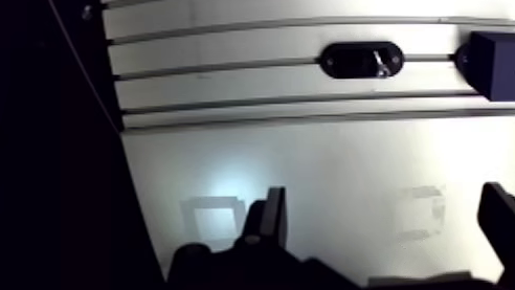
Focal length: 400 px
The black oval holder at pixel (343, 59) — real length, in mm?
approximately 110 mm
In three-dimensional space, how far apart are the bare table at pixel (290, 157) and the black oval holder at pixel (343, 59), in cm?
approximately 15.2 cm
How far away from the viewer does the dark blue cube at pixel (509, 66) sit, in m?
approximately 0.433 m
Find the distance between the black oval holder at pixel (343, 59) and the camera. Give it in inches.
approximately 18.9 in
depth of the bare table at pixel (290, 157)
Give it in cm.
approximately 54.3 cm
